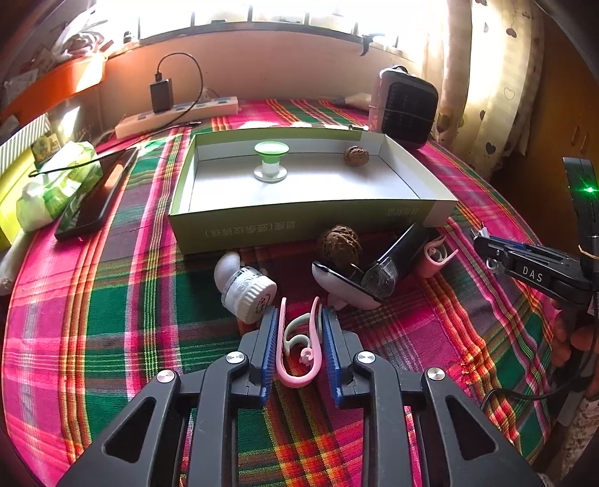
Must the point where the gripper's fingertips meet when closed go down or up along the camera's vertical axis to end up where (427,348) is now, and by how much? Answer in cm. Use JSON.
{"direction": "down", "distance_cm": 2.5}

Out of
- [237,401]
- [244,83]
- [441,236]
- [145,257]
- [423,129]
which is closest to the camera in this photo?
[237,401]

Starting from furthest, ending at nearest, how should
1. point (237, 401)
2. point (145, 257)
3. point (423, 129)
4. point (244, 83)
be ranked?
1. point (244, 83)
2. point (423, 129)
3. point (145, 257)
4. point (237, 401)

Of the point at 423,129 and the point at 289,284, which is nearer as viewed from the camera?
the point at 289,284

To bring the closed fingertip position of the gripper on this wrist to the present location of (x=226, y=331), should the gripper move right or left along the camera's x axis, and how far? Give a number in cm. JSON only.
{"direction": "left", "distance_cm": 4.1}

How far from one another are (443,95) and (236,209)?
0.565m

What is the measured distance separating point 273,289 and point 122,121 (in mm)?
490

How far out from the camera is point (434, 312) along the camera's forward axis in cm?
14.0

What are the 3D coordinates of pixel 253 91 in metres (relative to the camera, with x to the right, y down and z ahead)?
(-0.114, -0.402, 0.460)

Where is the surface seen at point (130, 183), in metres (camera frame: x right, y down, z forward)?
(-0.192, -0.081, 0.202)

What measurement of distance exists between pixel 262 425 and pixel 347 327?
73 millimetres

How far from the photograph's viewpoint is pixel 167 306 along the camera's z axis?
0.124 metres

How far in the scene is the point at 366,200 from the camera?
15.0 cm

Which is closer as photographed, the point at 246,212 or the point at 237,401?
the point at 237,401

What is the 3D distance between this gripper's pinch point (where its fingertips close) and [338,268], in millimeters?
36

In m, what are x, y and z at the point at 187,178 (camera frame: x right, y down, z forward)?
(-0.096, -0.066, 0.175)

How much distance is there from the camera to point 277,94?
48.1cm

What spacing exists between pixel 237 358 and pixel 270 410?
4.6 cm

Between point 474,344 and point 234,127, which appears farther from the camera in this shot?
point 234,127

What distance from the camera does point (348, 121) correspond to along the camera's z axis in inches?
16.03

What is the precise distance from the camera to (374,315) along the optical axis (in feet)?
0.445

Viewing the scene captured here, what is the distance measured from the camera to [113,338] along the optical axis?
102 mm

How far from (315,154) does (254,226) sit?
163 millimetres

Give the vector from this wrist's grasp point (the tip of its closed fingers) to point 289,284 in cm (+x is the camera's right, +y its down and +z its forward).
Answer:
(-0.6, -1.6, 1.4)

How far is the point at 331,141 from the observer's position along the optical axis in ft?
0.842

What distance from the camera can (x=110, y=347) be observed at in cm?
9.8

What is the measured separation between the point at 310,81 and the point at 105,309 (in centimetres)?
62.5
